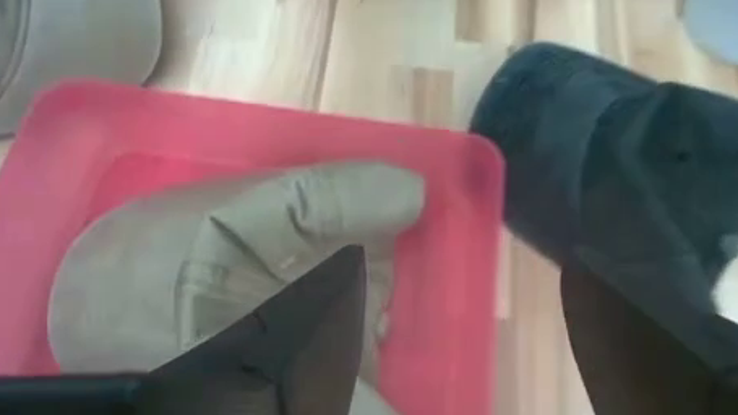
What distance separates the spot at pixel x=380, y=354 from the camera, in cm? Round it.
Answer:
31
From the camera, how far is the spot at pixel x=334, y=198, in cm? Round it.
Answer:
28
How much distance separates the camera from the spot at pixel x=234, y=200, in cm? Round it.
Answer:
27
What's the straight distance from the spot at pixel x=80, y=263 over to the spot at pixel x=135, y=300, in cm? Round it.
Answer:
4
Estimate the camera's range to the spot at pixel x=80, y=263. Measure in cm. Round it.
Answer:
27
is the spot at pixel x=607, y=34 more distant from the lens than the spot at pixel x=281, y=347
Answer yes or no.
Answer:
Yes.
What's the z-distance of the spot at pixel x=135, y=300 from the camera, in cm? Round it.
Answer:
25
